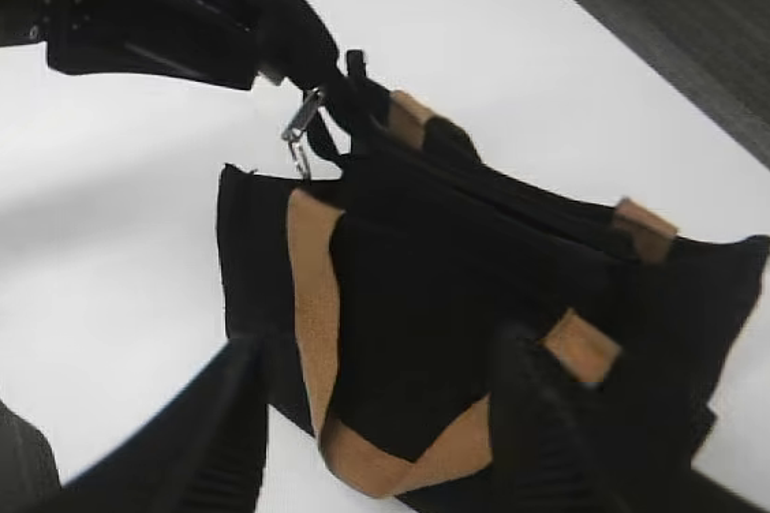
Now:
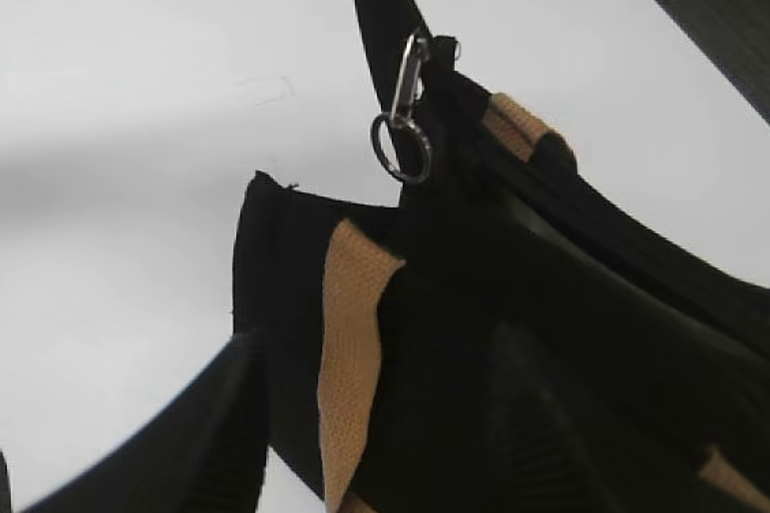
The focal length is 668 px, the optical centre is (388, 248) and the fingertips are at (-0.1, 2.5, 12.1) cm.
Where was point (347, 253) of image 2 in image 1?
[301, 211]
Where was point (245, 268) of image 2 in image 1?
[226, 240]
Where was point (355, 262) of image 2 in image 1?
[308, 217]
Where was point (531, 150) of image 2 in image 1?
[422, 132]
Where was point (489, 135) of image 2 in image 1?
[381, 131]
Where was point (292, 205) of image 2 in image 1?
[255, 185]
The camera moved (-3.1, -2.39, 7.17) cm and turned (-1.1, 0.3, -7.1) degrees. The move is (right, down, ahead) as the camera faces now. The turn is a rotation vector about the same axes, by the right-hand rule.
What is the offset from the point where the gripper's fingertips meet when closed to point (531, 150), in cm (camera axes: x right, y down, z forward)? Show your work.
In image 1: (422, 132)
Lens distortion: small
Corrected for the turn = (422, 132) rotated by (1.1, -0.3, 7.1) degrees = (434, 124)
Shift in x = 434 − 531 = -97 px
Pixels from centre = 434 − 388 = 46 px
Depth = (focal length × move right − pixels from centre × move ahead) ÷ shift = (668 × (-3.1) − 46 × 7.17) ÷ (-97) = (-2070.8 − 329.82) ÷ (-97) = -2400.62 ÷ (-97) = 24.7 cm
Right of the camera = (x − centre x) × depth ÷ focal length = (531 − 388) × 24.7 ÷ 668 = 5.3 cm
Down from the camera = (y − centre y) × depth ÷ focal length = (150 − 248) × 24.7 ÷ 668 = -3.6 cm
Offset = (right, down, depth) − fingertips = (5.3, -3.6, 24.7) − (-0.1, 2.5, 12.1) = (5.4, -6.1, 12.6) cm
Would the fingertips close on that exact spot? no
